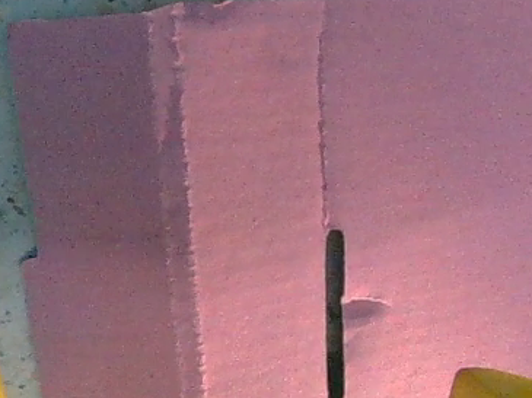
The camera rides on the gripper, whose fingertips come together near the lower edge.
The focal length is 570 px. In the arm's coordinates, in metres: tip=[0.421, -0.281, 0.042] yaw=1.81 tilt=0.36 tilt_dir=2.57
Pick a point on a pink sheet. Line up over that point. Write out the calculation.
Pink sheet: at (487, 79)
Where the gripper would land: (191, 322)
Gap right in the image ≈ 0.065 m
Gap up in the image ≈ 0.050 m
Image right, in the arm's axes = (cos(yaw), sin(yaw)) = (cos(1.81), sin(1.81)) = (-0.237, 0.972)
Image up, in the arm's axes = (-sin(yaw), cos(yaw)) = (-0.972, -0.237)
Move = gap right × image right + gap up × image up = 0.065 × (-0.237, 0.972) + 0.050 × (-0.972, -0.237) = (-0.064, 0.051) m
New position = tip + move = (0.421, -0.281) + (-0.064, 0.051) = (0.357, -0.230) m
Distance to move = √((-0.064)² + 0.051²) = 0.082 m
Already lined up (within 0.02 m)? 0.082 ≥ 0.02, so no
